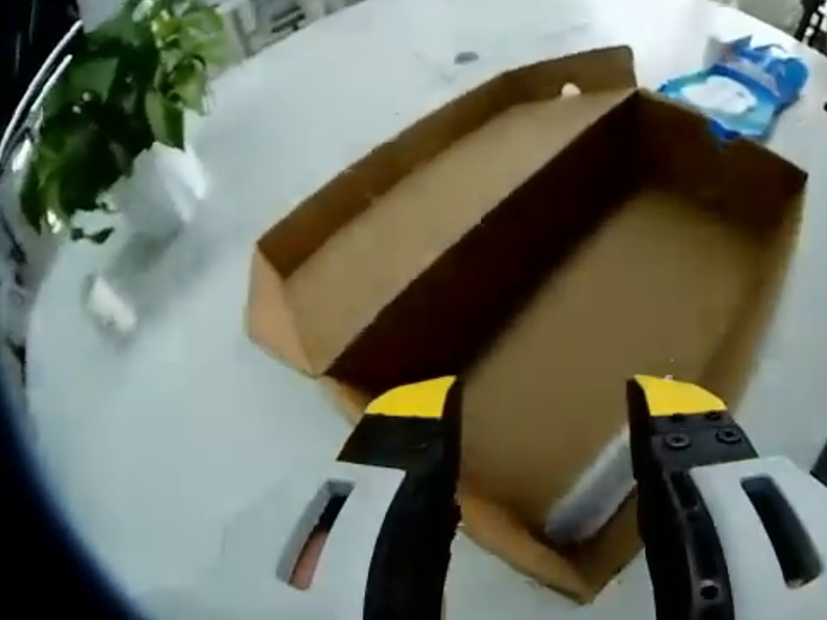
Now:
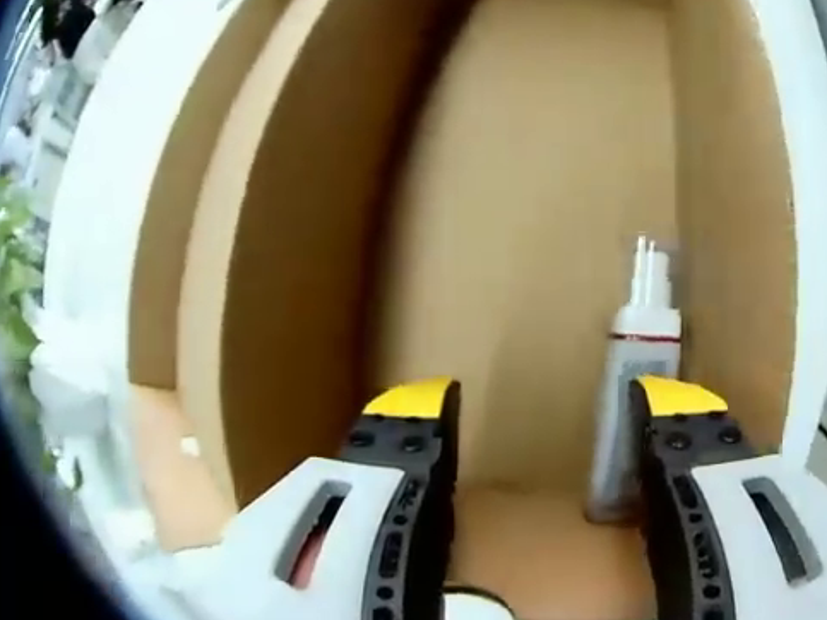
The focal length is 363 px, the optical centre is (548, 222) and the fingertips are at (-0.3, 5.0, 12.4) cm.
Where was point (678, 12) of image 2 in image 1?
[764, 253]
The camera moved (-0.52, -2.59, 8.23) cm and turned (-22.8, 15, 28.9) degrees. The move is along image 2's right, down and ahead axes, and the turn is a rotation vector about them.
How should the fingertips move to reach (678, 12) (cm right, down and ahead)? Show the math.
Match in image 1: (764, 253)
Lens distortion: too large to triangulate
Depth ≈ 17.7 cm
Right of the camera ≈ 7.6 cm
Down from the camera ≈ -12.2 cm
Offset = (right, down, depth) - fingertips = (7.6, -12.2, 17.7) - (-0.3, 5.0, 12.4) = (7.9, -17.2, 5.3) cm
Between the fingers? no
